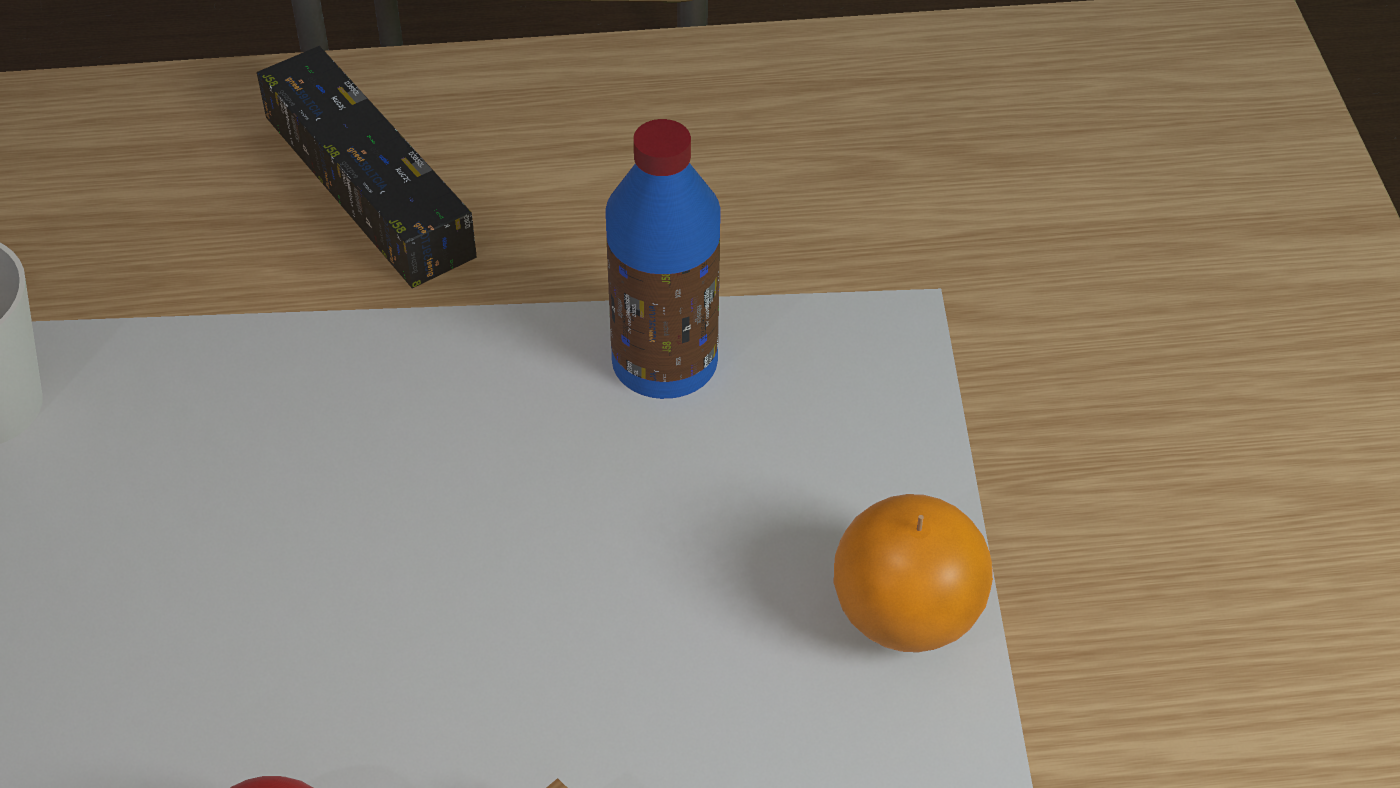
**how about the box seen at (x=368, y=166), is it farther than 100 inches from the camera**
No.

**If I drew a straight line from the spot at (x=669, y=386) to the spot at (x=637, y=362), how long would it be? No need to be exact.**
Approx. 1 inch.

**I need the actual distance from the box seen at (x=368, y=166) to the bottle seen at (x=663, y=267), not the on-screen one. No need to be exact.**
Approx. 10 inches.

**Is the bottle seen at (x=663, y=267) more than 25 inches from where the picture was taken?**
Yes.

